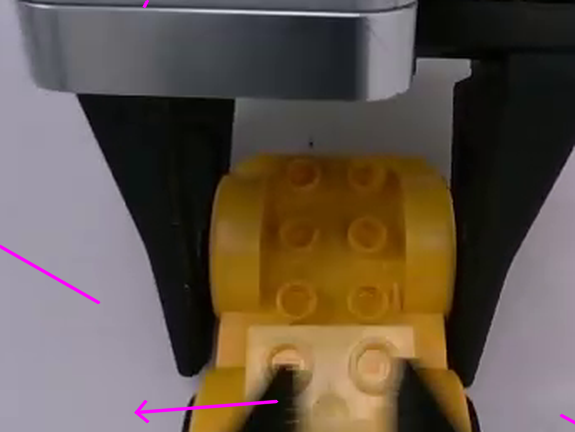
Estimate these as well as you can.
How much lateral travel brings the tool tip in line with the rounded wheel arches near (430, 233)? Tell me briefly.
2 centimetres right, roughly.
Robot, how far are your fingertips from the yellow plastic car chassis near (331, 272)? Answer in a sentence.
That's about 5 centimetres.
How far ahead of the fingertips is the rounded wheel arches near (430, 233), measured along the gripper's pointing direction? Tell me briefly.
5 centimetres or so.
